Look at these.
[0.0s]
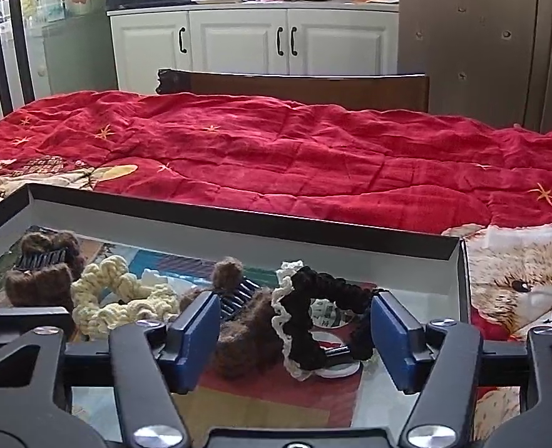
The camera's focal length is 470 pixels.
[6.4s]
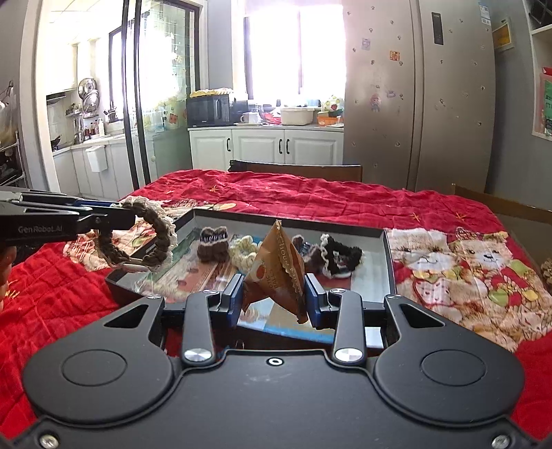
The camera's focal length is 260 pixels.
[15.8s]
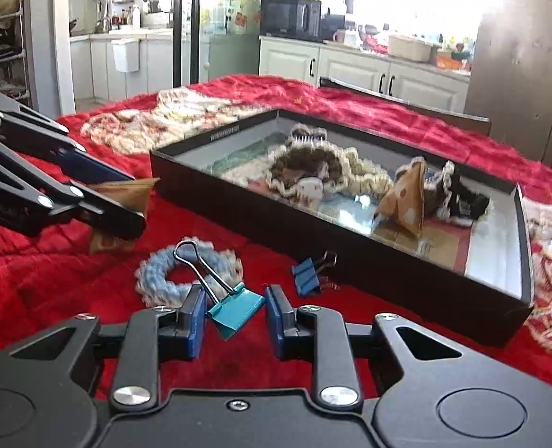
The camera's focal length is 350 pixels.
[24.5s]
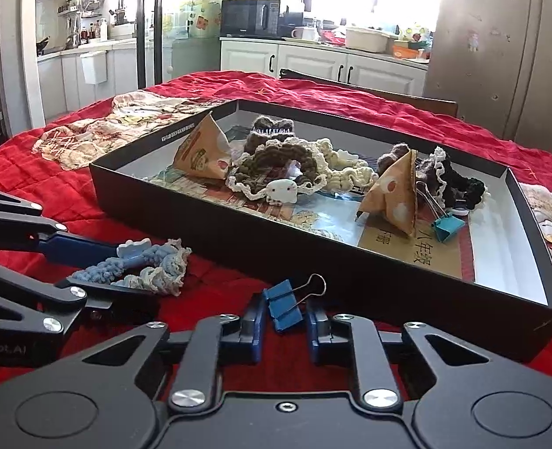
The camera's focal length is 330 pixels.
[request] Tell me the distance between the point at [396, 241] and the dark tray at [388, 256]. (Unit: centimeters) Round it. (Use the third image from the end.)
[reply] about 10 centimeters
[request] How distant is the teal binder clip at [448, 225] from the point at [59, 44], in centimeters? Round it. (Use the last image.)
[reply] about 442 centimeters
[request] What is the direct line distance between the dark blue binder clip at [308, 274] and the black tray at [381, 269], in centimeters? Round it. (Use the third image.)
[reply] about 5 centimeters
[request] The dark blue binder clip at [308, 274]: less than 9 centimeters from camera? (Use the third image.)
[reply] no
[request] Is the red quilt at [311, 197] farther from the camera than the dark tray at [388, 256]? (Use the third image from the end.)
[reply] yes
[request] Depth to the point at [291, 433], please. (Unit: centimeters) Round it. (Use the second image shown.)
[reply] about 3 centimeters
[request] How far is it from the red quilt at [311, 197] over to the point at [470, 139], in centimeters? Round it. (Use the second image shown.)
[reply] about 120 centimeters
